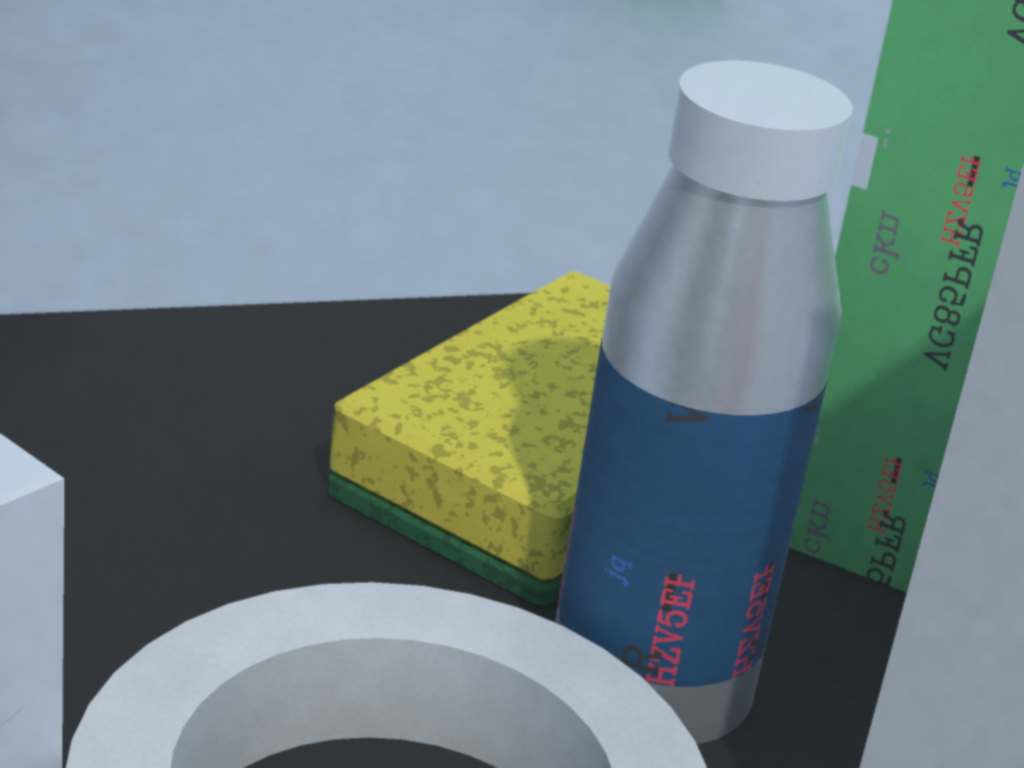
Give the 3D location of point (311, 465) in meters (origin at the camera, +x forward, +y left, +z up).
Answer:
(0.463, 0.046, -0.019)

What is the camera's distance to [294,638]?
37.0 centimetres

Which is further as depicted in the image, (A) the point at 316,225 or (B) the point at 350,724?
(A) the point at 316,225

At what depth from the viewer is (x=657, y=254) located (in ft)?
1.154

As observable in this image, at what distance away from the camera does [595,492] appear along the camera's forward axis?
0.376 meters

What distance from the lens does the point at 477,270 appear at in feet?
6.636

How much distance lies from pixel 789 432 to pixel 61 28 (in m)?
2.206

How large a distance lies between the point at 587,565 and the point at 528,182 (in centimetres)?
185.2

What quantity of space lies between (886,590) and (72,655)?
17.8 centimetres

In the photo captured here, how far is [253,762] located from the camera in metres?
0.375

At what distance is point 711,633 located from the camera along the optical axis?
1.246ft

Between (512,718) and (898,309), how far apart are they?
12.0 cm

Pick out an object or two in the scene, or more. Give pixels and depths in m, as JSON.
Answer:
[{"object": "bottle", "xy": [710, 391], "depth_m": 0.352}]

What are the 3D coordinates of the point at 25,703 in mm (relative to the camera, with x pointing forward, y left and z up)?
(322, 78, -51)

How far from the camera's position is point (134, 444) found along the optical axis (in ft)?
1.516

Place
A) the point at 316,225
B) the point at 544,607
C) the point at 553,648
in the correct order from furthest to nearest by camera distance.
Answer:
the point at 316,225, the point at 544,607, the point at 553,648

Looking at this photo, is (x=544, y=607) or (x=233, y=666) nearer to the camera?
(x=233, y=666)

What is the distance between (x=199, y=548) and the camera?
43.1 cm
